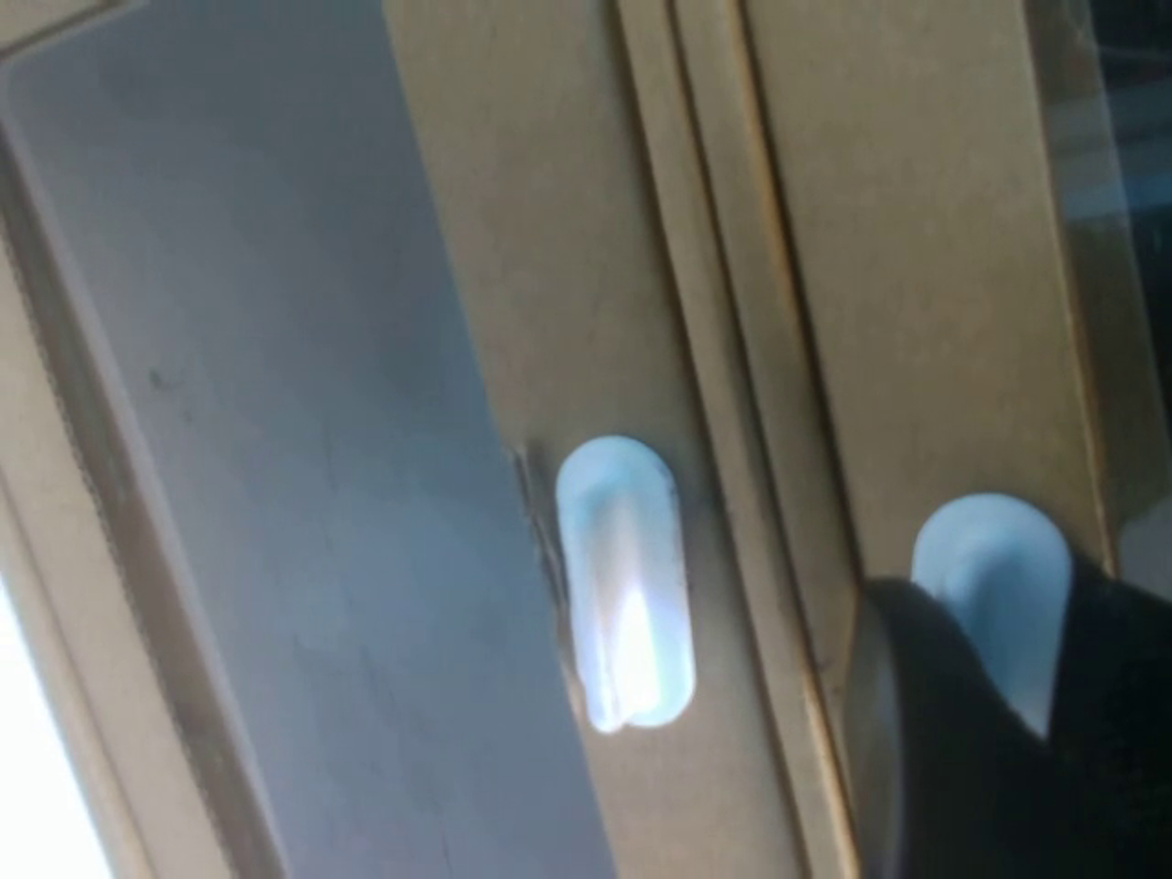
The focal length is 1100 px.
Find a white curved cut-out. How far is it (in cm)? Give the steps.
Position in the image: (616, 489)
Opposite edges: (609, 436), (643, 725)
Size in pixels = √((643 − 609)² + (725 − 436)²) = 291 px
True size ≈ 3.7 cm
Distance from the camera = focal length × true size ÷ size in pixels = 1100 × 3.7 ÷ 291 = 14.0 cm
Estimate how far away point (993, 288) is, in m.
0.11
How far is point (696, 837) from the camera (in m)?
0.14
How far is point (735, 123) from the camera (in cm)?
11.6
